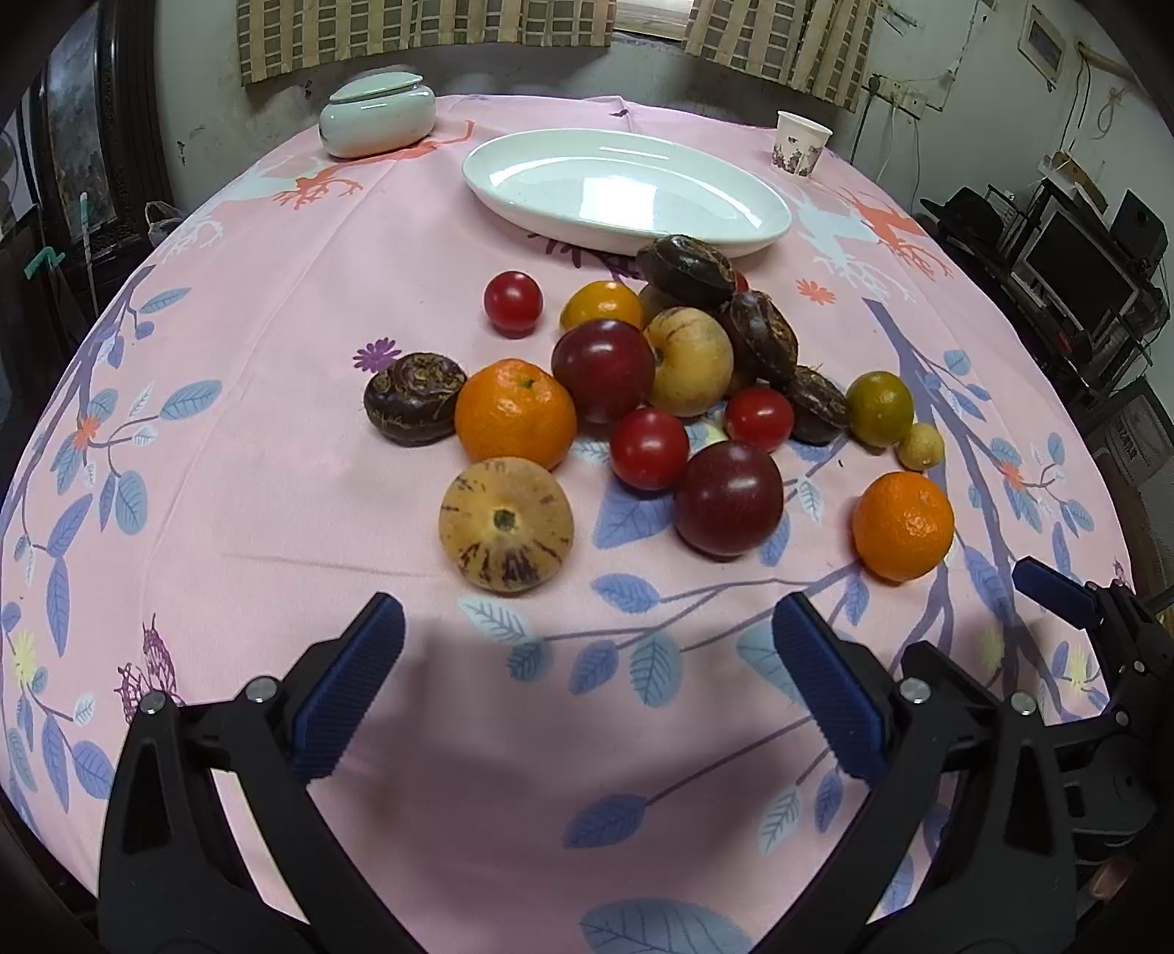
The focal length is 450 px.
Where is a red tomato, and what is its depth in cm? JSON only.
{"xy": [650, 442], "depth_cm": 15.8}
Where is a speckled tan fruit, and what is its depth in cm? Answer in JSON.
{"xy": [507, 525], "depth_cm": 12.8}
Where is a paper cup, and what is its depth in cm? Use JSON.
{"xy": [800, 140], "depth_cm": 39.1}
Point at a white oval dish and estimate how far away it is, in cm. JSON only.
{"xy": [601, 190], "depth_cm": 32.0}
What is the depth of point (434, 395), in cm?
16.5
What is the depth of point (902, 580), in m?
0.149
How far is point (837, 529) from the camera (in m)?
0.173
